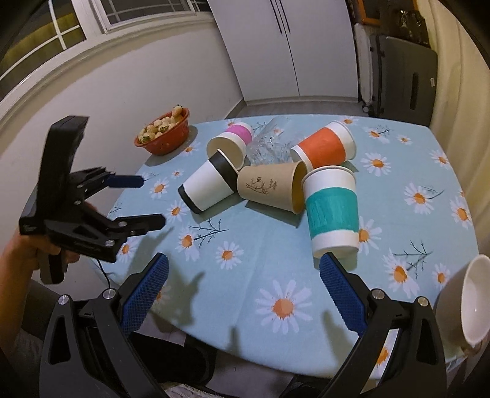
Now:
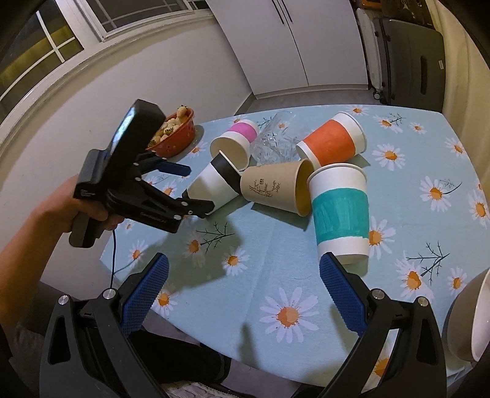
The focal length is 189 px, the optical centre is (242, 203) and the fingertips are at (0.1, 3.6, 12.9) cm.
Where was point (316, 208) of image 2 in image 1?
[310, 204]
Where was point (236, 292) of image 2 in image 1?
[230, 286]
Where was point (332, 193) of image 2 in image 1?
[325, 191]
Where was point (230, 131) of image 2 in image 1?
[227, 132]
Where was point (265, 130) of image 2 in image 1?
[261, 133]
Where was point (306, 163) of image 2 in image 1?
[301, 165]
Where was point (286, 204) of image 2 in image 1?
[281, 201]
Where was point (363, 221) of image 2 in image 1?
[354, 217]
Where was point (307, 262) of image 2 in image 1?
[301, 256]
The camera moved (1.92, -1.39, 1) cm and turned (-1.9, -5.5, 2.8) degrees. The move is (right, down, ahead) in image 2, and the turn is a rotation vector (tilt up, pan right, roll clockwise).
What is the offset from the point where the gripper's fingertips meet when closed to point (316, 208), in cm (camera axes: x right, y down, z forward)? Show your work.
Match in image 1: (310, 204)
Lens distortion: small
With the camera's turn undone = (310, 204) rotated by (1.9, 5.5, -2.8) degrees = (331, 194)
Shift in x = 331 - 316 = 15 px
Pixels from centre = 331 - 242 = 89 px
Depth = (focal length × move right - pixels from centre × move ahead) / shift = (189 × 1.92 - 89 × 1) / 15 = (362.88 - 89) / 15 = 273.88 / 15 = 18.3 cm
Right of the camera ≈ 7.5 cm
Down from the camera ≈ 0.5 cm
Offset = (right, down, depth) - fingertips = (7.5, 0.5, 18.3) - (0.1, 3.6, 12.9) = (7.4, -3.1, 5.4) cm
If I closed now, would that point be between the fingertips? no
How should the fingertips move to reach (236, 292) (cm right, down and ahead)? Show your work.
Match in image 1: (230, 286)
Lens distortion: small
With the camera's turn undone = (230, 286) rotated by (1.9, 5.5, -2.8) degrees = (252, 279)
Shift in x = 252 - 236 = 16 px
Pixels from centre = 252 - 242 = 10 px
Depth = (focal length × move right - pixels from centre × move ahead) / shift = (189 × 1.92 - 10 × 1) / 16 = (362.88 - 10) / 16 = 352.88 / 16 = 22.1 cm
Right of the camera ≈ -0.8 cm
Down from the camera ≈ 11.3 cm
Offset = (right, down, depth) - fingertips = (-0.8, 11.3, 22.1) - (0.1, 3.6, 12.9) = (-0.9, 7.7, 9.2) cm
If I closed now, would that point be between the fingertips? no
